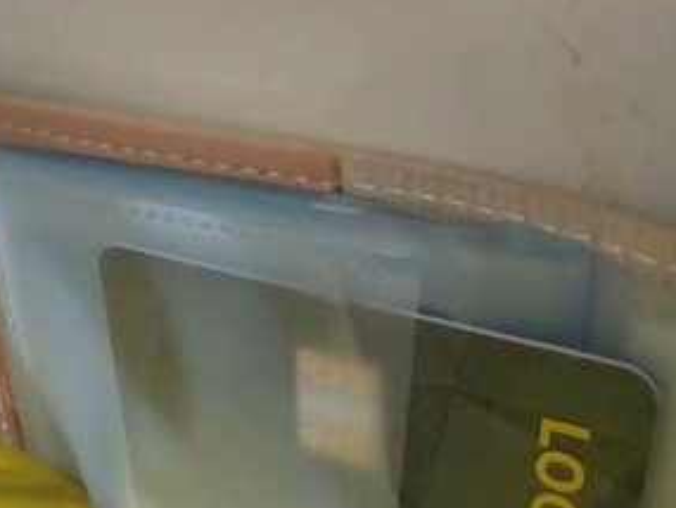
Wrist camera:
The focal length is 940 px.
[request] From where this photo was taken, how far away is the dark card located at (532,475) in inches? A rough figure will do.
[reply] Approximately 3 inches.
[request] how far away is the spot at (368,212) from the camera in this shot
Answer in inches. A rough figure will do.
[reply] I'd say 3 inches.
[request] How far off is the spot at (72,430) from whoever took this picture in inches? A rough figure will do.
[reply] Roughly 5 inches.
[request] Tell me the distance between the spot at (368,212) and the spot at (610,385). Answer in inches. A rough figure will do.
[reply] The distance is about 1 inch.
